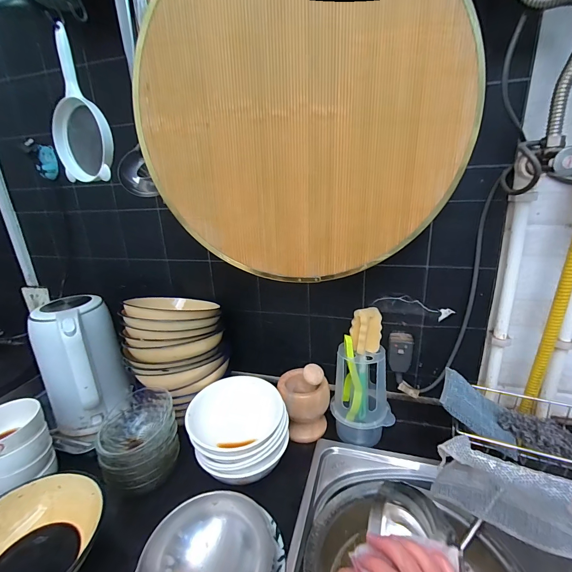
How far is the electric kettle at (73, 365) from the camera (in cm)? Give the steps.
Endpoints: (55, 300), (95, 433)
True span ≈ 28.7 cm
Apparent span = √((95 − 55)² + (433 − 300)²) = 139 px
Focal length ≈ 320 px
Distance = focal length × true span / apparent span = 320 × 28.7 / 139 = 66.1 cm
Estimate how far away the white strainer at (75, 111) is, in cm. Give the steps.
Endpoints: (54, 34), (110, 177)
True span ≈ 24.2 cm
Apparent span = √((110 − 54)² + (177 − 34)²) = 154 px
Distance = focal length × true span / apparent span = 320 × 24.2 / 154 = 50.3 cm
